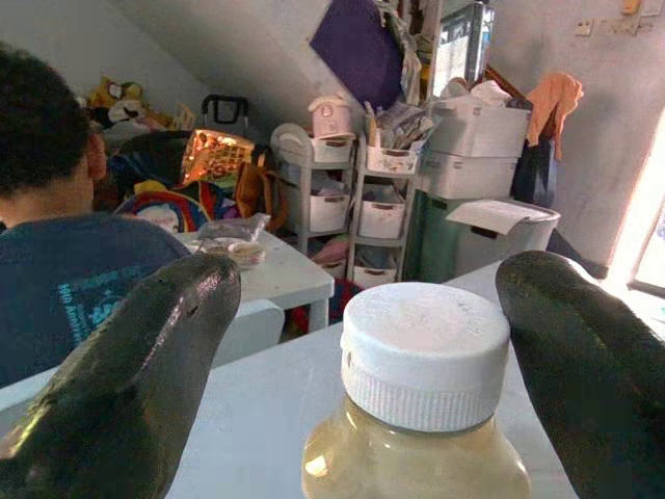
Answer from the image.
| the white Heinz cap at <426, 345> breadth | 3.2 centimeters |
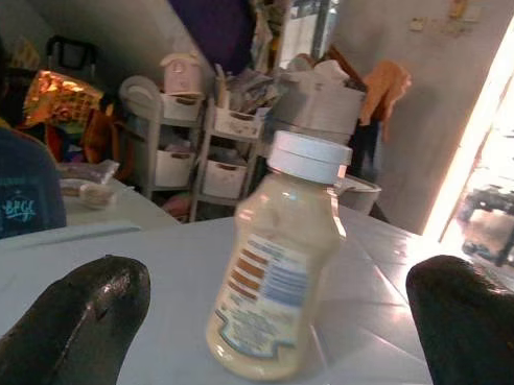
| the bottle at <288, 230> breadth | 4.7 centimeters |
